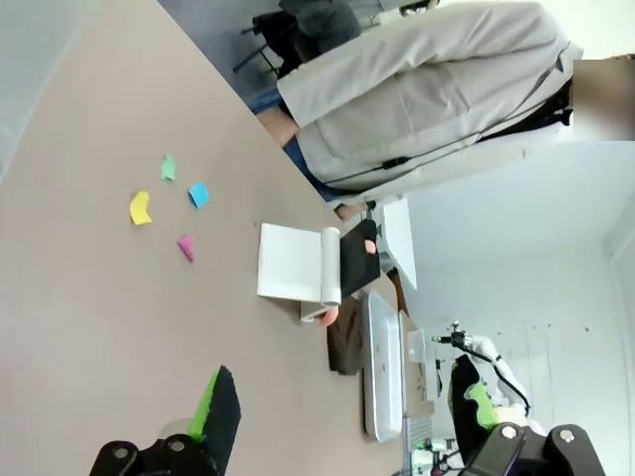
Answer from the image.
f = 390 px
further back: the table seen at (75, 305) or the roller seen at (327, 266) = the roller
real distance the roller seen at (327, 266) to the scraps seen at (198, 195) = 19.9 centimeters
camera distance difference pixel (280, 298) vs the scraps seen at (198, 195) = 13.2 centimeters
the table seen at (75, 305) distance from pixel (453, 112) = 74.2 centimeters
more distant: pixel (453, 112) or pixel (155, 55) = pixel (453, 112)
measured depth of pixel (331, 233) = 54.2 centimeters
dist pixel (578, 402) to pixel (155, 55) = 394.5 centimeters
